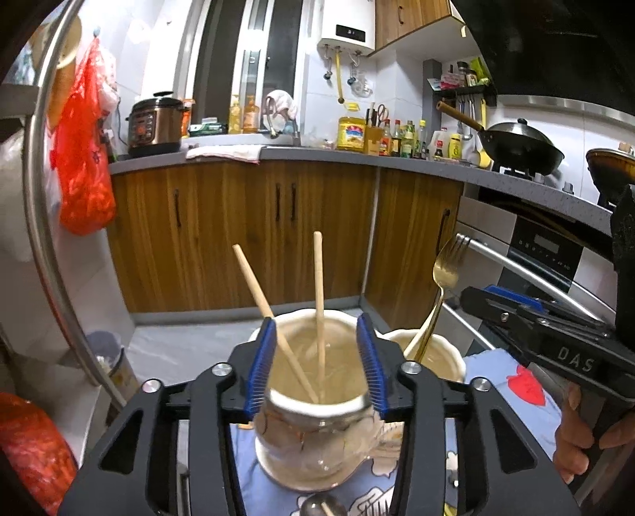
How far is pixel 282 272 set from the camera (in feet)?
3.547

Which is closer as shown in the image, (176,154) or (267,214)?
(176,154)

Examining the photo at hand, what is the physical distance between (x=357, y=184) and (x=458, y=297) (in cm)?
62.5

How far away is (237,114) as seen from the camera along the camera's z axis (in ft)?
3.980

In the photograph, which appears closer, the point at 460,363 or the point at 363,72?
the point at 460,363

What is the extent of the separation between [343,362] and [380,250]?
0.945m

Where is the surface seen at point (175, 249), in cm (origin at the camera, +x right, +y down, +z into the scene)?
(-58.6, -5.4, 88.5)

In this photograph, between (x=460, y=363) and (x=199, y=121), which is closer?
(x=460, y=363)

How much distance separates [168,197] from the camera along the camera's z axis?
793 mm

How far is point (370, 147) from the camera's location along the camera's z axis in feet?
4.321

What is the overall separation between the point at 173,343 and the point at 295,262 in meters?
0.688

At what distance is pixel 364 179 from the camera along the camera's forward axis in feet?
3.300

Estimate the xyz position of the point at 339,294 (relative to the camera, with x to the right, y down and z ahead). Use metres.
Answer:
(0.111, 0.164, 1.234)

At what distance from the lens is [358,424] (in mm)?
111

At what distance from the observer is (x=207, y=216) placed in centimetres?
87.7

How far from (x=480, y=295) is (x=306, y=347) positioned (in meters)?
0.123

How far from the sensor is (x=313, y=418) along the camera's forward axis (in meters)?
0.097
